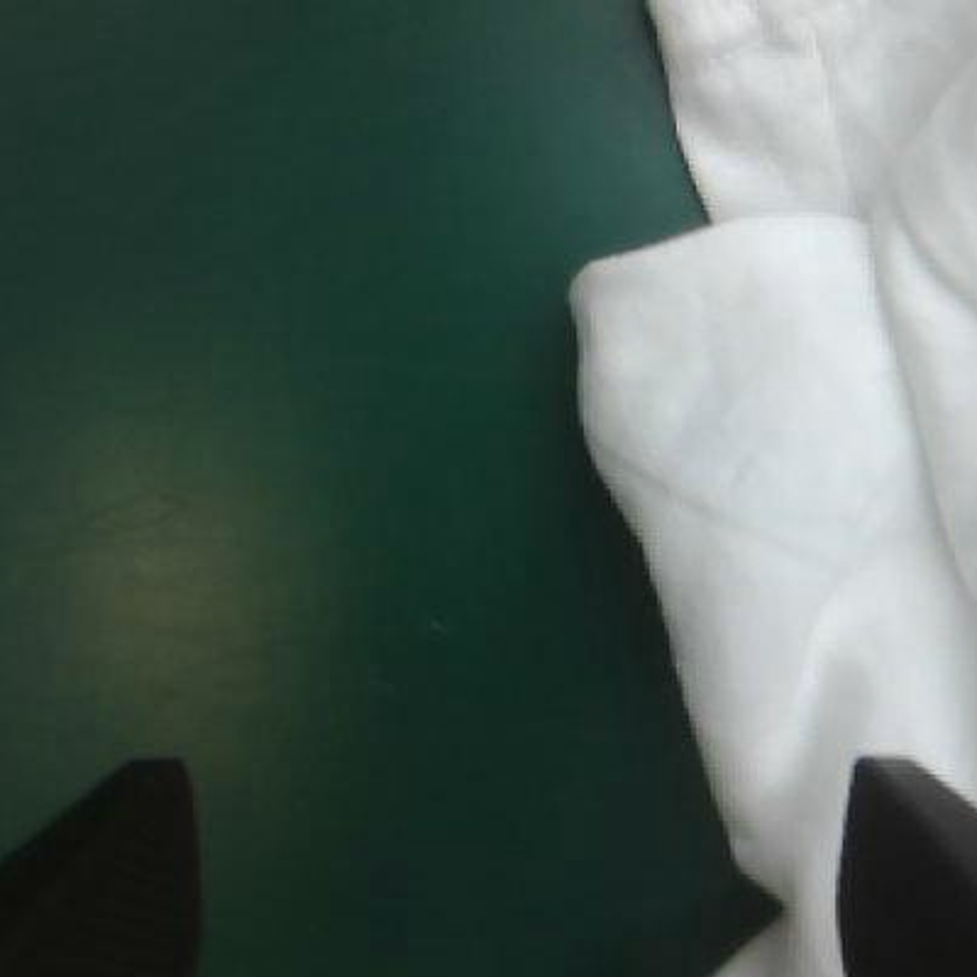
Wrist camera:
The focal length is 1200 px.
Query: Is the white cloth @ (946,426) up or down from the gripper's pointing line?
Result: Move the gripper up.
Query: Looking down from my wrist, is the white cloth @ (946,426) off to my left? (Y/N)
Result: N
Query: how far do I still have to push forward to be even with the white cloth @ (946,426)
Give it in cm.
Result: It's 5.0 centimeters.
